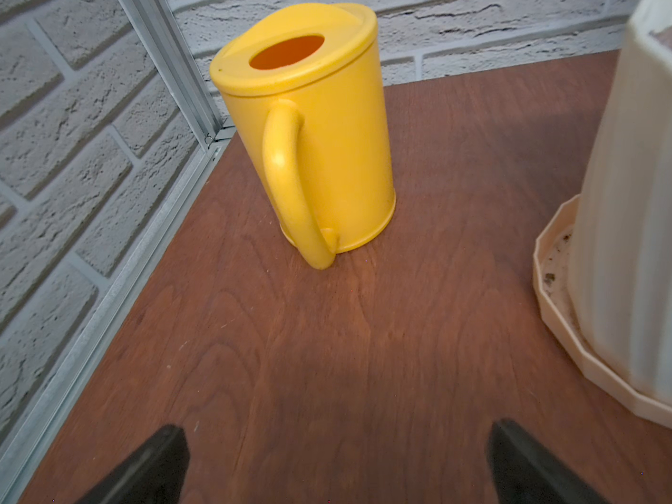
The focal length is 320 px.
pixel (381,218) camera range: 23cm
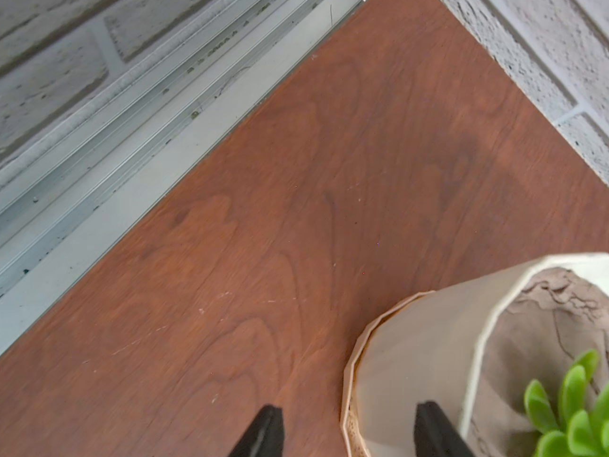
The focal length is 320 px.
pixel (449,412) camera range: 9cm
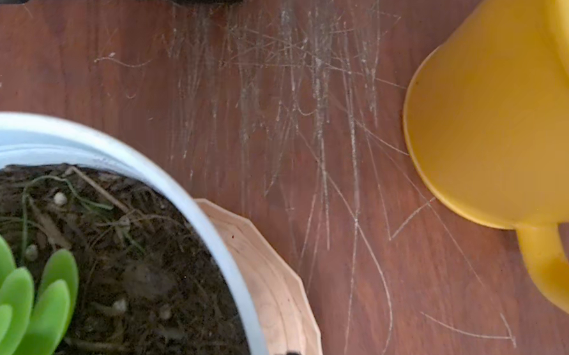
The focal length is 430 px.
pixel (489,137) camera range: 15cm
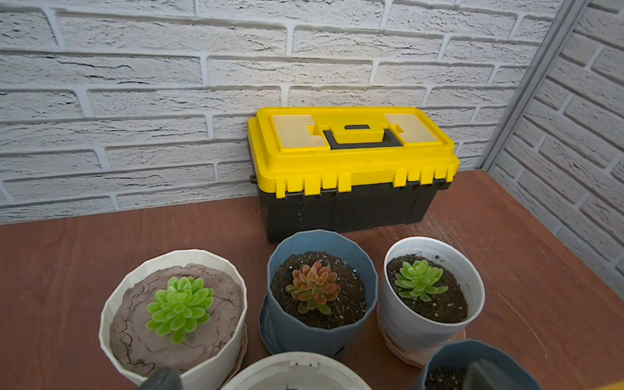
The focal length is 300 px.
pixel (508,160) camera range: 81cm
